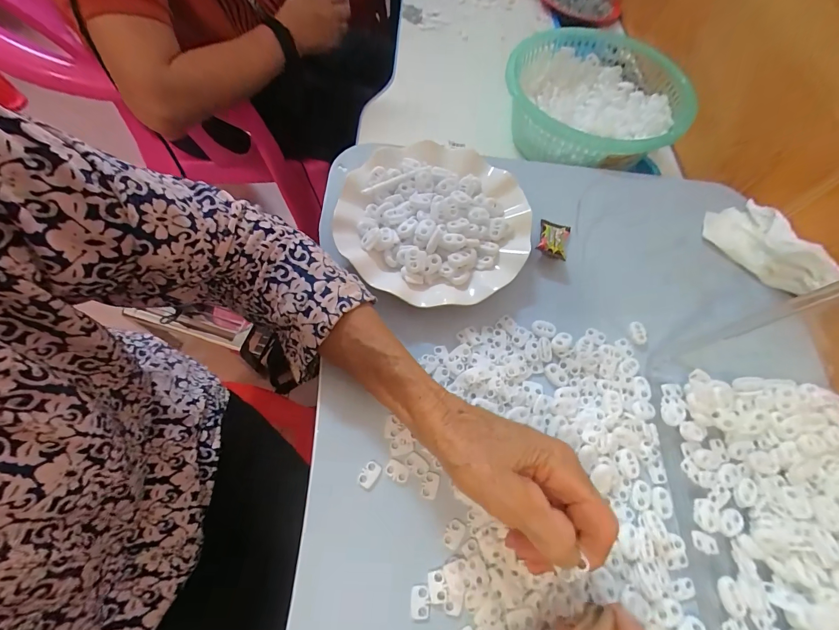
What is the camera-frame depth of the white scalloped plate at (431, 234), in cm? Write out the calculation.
Edge pixels: (332, 224), (531, 224)
Actual span across the line of sight ~ 19.3 cm
Apparent span = 531 - 332 = 199 px
Focal length ~ 360 px
Depth = focal length * actual span / apparent span = 360 * 19.3 / 199 = 34.9 cm
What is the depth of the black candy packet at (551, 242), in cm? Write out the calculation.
Edge pixels: (555, 223), (550, 256)
Actual span across the line of sight ~ 3.4 cm
Apparent span = sqrt((555 - 550)**2 + (256 - 223)**2) = 33 px
Depth = focal length * actual span / apparent span = 360 * 3.4 / 33 = 37.1 cm
